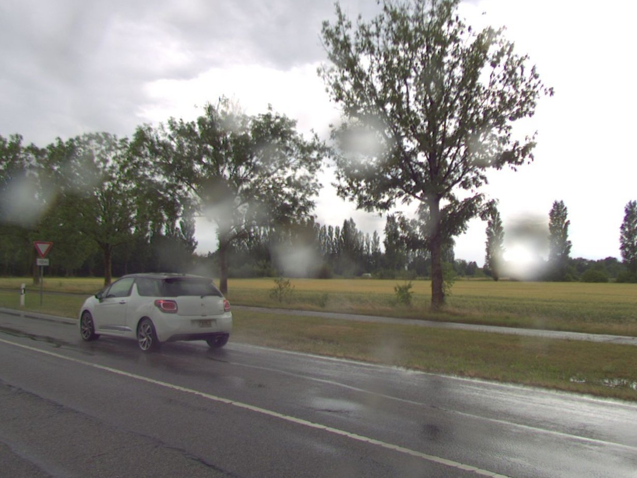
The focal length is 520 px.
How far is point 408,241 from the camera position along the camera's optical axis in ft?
65.2

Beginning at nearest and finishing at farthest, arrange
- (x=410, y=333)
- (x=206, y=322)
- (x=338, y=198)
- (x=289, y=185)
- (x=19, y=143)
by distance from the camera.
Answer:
(x=206, y=322) → (x=410, y=333) → (x=338, y=198) → (x=289, y=185) → (x=19, y=143)

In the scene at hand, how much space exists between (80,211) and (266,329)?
1482 inches

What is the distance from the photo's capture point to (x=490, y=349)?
10.7 meters

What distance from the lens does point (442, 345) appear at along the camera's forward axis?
11374 millimetres

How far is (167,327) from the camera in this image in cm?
883

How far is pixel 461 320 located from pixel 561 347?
6.69 m

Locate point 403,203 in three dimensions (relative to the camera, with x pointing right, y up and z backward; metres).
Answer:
(3.51, 1.40, -21.13)

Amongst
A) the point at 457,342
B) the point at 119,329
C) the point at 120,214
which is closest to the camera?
the point at 119,329

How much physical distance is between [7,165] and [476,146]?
44.4 meters

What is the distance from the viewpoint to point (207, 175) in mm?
27969

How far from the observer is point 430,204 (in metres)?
19.9

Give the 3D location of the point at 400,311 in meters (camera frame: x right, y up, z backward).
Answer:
(3.36, -2.85, -20.83)

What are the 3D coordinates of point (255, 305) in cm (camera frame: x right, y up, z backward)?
(-111, -117, -928)

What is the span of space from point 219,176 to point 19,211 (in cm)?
2613

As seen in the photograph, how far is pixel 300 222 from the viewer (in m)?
29.0

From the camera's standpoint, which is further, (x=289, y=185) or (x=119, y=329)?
(x=289, y=185)

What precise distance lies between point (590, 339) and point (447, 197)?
358 inches

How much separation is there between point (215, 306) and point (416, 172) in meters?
12.1

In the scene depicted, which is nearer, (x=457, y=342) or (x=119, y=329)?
(x=119, y=329)

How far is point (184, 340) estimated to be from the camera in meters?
8.54

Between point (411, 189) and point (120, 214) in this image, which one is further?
point (120, 214)

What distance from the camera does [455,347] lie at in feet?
36.4
